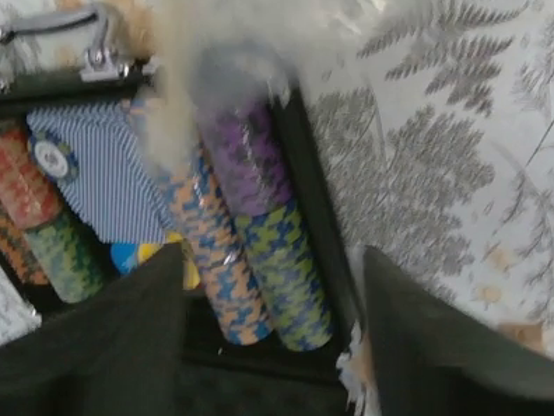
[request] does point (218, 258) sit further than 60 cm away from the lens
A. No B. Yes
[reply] A.
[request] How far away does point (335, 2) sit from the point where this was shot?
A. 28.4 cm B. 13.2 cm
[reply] A.
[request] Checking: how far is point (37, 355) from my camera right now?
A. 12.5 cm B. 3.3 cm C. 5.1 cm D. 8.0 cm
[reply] D.
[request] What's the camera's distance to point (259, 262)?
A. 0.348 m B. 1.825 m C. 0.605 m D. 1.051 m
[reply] A.
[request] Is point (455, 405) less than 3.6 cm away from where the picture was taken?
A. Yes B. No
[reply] B.
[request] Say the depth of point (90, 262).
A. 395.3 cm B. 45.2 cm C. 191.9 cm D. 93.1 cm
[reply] B.
